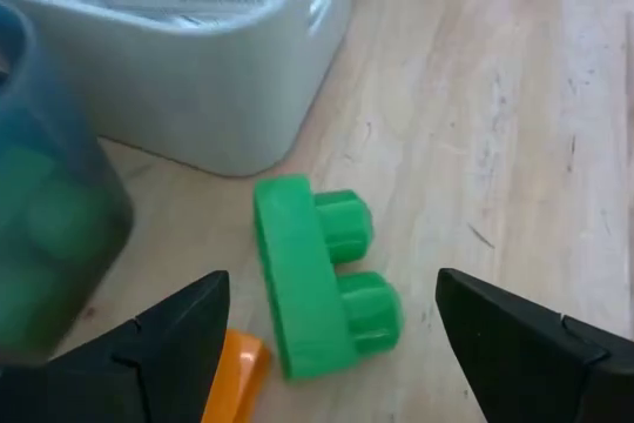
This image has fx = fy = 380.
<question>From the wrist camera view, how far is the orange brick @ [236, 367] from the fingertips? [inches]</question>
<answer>1.6in.</answer>
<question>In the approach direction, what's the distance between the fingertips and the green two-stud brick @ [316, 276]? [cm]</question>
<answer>0.7cm.</answer>
